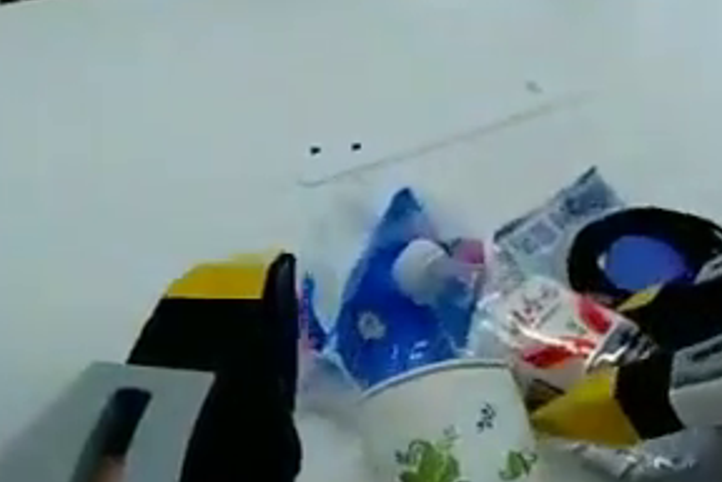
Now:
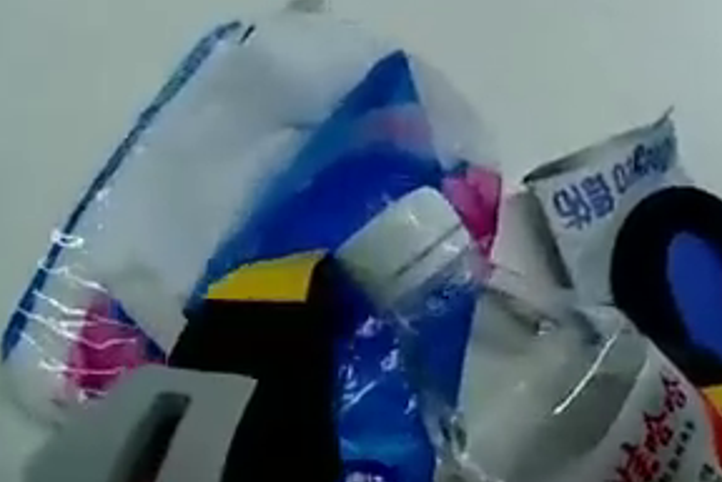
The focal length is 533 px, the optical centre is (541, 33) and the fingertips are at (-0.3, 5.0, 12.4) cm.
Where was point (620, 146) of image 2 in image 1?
[553, 203]
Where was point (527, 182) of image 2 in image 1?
[497, 239]
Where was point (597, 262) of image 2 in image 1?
[551, 267]
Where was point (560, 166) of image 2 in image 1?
[514, 225]
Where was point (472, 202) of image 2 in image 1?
[466, 258]
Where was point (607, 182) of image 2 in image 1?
[547, 224]
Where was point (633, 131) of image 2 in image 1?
[560, 192]
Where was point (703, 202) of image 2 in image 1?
[643, 214]
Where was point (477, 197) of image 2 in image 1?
[469, 254]
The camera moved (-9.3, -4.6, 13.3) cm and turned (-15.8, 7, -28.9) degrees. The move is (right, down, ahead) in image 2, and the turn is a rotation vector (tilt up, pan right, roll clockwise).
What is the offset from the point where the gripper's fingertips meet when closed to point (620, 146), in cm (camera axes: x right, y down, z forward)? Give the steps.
Same point in image 1: (553, 203)
Lens distortion: small
Corrected for the turn = (553, 203) rotated by (15.8, -7, 28.9) degrees = (446, 27)
Parallax in x = 446 - 620 = -174 px
Pixels from centre = 446 - 541 = -95 px
Depth = (focal length * move right - pixels from centre * move ahead) / parallax = (533 * (-9.3) - (-95) * 13.3) / (-174) = (-4956.9 - (-1263.5)) / (-174) = -3693.4 / (-174) = 21.2 cm
Right of the camera = (x - centre x) * depth / focal length = (620 - 541) * 21.2 / 533 = 3.1 cm
Down from the camera = (y - centre y) * depth / focal length = (146 - 33) * 21.2 / 533 = 4.5 cm
From the fingertips = (right, down, depth) - fingertips = (3.1, 4.5, 21.2) - (-0.3, 5.0, 12.4) = (3.4, -0.5, 8.8) cm
Between the fingers? no
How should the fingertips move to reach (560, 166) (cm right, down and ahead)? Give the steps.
Same point in image 1: (514, 225)
Lens distortion: small
Corrected for the turn = (514, 225) rotated by (15.8, -7, 28.9) degrees = (402, 27)
Parallax in x = 402 - 560 = -158 px
Pixels from centre = 402 - 541 = -139 px
Depth = (focal length * move right - pixels from centre * move ahead) / parallax = (533 * (-9.3) - (-139) * 13.3) / (-158) = (-4956.9 - (-1848.7)) / (-158) = -3108.2 / (-158) = 19.7 cm
Right of the camera = (x - centre x) * depth / focal length = (560 - 541) * 19.7 / 533 = 0.7 cm
Down from the camera = (y - centre y) * depth / focal length = (166 - 33) * 19.7 / 533 = 4.9 cm
From the fingertips = (right, down, depth) - fingertips = (0.7, 4.9, 19.7) - (-0.3, 5.0, 12.4) = (1.0, -0.1, 7.3) cm
Between the fingers? no
